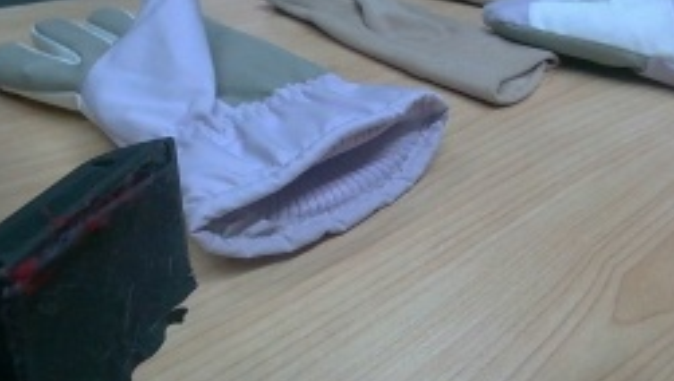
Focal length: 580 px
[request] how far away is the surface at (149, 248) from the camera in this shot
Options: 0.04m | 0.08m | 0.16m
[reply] 0.08m
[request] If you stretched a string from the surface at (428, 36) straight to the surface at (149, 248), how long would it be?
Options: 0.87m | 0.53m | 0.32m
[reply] 0.32m
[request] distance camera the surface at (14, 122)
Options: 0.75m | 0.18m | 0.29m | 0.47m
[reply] 0.29m
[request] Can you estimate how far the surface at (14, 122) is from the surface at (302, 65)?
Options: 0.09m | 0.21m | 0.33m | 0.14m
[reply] 0.14m
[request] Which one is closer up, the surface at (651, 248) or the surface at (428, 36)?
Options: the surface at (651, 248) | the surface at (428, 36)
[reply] the surface at (651, 248)
